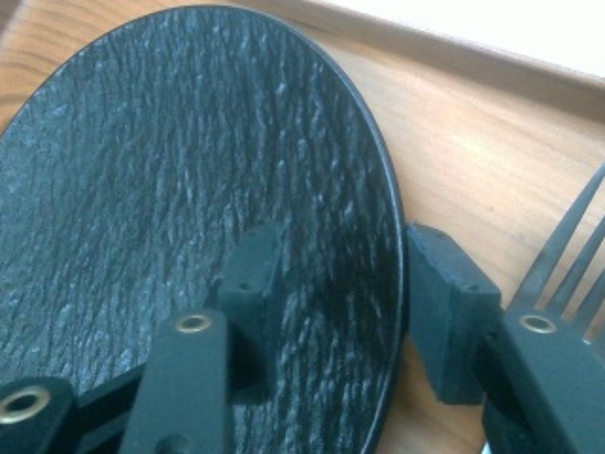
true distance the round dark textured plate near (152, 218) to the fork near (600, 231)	13.7 centimetres.
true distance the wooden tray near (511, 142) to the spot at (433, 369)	7.3 centimetres.
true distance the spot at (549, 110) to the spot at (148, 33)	14.4 centimetres.
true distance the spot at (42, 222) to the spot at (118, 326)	7.1 centimetres.
